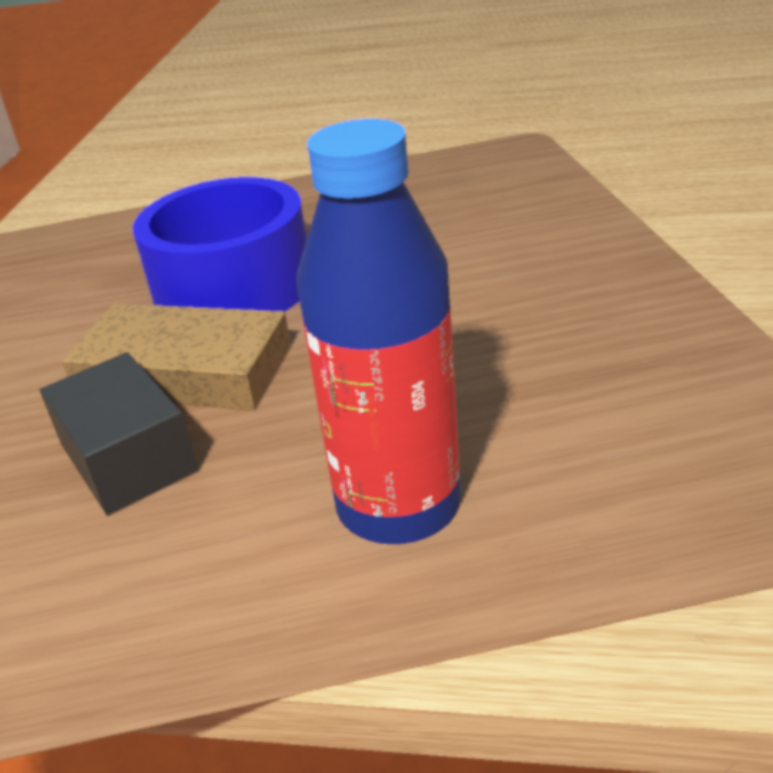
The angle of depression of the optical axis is 36°.
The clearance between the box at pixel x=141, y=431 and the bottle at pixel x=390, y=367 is 6 centimeters.
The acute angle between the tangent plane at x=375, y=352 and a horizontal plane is 89°.
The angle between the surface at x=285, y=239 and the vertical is 0°.
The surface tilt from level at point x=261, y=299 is 90°.
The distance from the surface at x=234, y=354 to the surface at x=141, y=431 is 7 centimeters.
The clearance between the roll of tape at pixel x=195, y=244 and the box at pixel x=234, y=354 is 1 centimeter.
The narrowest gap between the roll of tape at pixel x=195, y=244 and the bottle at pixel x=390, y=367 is 14 centimeters.
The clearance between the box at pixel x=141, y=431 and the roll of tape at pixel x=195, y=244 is 7 centimeters.
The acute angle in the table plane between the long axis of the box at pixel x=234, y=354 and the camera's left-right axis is 14°.
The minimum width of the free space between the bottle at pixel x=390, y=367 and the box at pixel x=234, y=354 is 7 centimeters.
